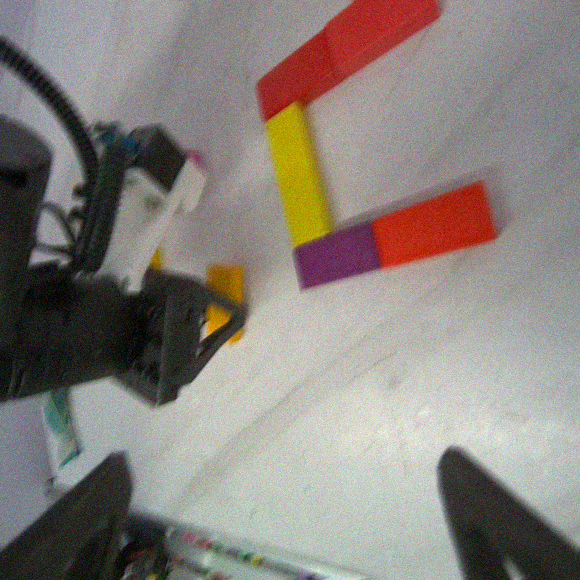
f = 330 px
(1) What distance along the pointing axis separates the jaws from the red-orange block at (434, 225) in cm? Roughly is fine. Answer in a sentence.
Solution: Along the tool axis, the red-orange block at (434, 225) sits beyond the tool tip by 12 centimetres.
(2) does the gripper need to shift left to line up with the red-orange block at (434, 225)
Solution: no
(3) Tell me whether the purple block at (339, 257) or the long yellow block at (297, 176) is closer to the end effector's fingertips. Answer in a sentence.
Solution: The hand is nearer to either the purple block at (339, 257) or the long yellow block at (297, 176), and that one is the purple block.
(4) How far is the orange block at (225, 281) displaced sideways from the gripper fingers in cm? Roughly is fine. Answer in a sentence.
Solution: The lateral shift required before the jaws line up with the orange block at (225, 281) is 5 centimetres to the left.
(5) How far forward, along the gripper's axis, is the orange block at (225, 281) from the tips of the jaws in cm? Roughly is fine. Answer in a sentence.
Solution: The fingertips would draw level with the orange block at (225, 281) after a forward move of 19 centimetres.
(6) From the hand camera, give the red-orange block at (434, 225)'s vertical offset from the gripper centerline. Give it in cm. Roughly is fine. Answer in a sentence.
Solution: In the wrist camera image, the vertical offset of the red-orange block at (434, 225) from the gripper's pointing line is 3 centimetres up.
